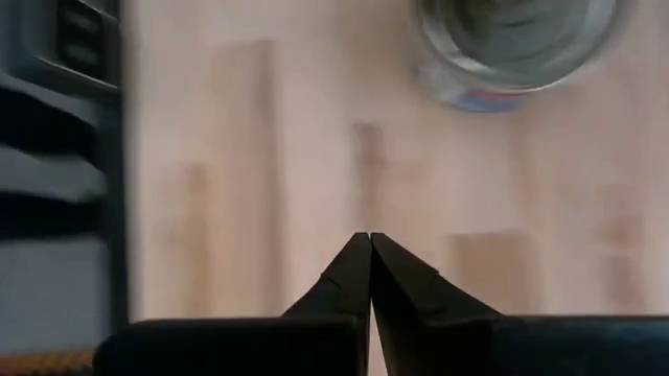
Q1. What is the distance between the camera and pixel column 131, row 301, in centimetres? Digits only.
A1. 19.8

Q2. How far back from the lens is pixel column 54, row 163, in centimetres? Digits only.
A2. 20.8

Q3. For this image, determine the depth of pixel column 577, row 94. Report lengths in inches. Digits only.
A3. 6.7

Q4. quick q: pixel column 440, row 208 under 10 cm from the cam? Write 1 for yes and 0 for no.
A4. 0

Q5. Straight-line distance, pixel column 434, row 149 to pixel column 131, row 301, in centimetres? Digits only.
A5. 19.5

